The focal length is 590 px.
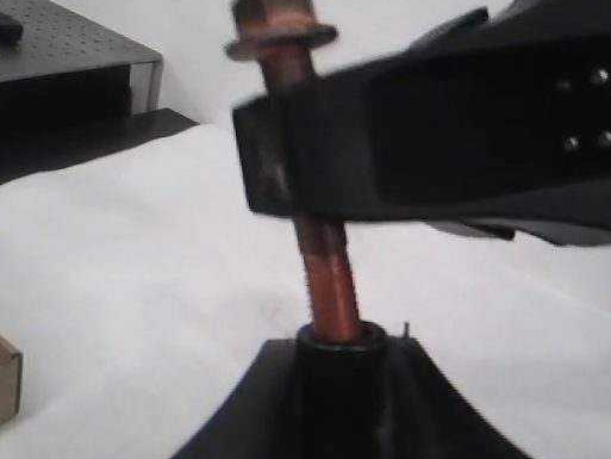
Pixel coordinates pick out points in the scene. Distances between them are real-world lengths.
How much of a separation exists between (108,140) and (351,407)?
637 mm

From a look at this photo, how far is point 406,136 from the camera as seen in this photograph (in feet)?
0.37

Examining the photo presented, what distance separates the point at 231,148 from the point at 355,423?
659 mm

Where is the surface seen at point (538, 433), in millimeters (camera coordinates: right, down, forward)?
(179, 156, 449)

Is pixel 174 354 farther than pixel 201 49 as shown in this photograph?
No

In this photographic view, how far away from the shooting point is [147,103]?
795mm

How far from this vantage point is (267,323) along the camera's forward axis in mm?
483

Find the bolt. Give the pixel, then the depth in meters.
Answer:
(326, 278), 0.110 meters

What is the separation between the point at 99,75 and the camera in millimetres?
706

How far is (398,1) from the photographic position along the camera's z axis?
0.60 m

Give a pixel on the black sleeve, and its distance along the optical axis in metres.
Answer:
[340, 421], 0.106 metres

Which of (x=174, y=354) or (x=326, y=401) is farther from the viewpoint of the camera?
(x=174, y=354)

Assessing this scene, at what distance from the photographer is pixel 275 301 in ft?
1.68

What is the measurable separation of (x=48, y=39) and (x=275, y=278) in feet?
1.39

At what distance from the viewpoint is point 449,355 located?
49.9cm

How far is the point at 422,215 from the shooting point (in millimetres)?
116

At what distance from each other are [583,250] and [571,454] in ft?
0.79

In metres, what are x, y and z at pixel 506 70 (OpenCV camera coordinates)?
(0.040, -0.032, 0.116)
